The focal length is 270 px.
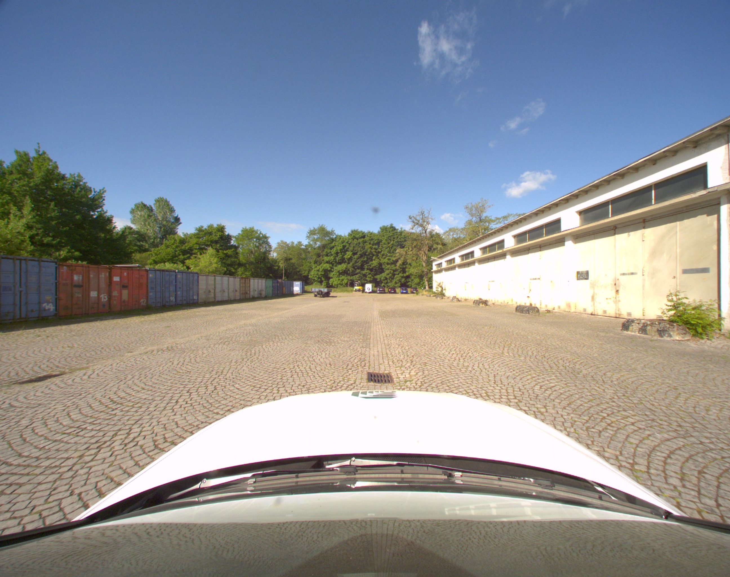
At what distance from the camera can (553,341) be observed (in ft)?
22.9

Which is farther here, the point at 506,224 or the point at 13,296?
the point at 506,224

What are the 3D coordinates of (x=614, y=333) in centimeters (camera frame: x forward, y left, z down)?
(768, -686, 130)

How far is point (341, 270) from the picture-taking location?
7115 centimetres

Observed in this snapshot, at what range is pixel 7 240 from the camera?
14.0m

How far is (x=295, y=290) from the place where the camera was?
58.1 meters

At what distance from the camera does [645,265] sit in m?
9.77

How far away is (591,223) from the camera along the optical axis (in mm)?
11603

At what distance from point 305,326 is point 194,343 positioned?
3.65 meters

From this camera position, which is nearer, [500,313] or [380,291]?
[500,313]

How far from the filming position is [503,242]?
20.4 metres

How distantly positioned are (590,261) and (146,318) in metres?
20.4

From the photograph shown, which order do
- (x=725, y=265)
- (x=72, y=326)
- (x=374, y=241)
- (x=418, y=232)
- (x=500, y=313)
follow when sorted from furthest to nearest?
(x=374, y=241) > (x=418, y=232) > (x=500, y=313) > (x=72, y=326) > (x=725, y=265)

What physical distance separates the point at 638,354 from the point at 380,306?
1622 cm

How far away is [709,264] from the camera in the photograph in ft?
26.0

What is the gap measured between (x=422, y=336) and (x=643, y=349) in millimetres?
4911

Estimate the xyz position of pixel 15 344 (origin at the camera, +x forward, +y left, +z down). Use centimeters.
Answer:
(718, 934, 150)

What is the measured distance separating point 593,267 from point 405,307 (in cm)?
1083

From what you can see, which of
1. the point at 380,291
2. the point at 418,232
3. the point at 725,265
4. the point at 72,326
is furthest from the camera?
the point at 380,291

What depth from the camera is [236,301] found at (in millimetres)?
27426

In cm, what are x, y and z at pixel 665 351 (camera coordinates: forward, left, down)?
(566, -613, 133)

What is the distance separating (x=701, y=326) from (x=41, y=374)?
14371mm

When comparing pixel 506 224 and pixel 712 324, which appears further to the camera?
pixel 506 224
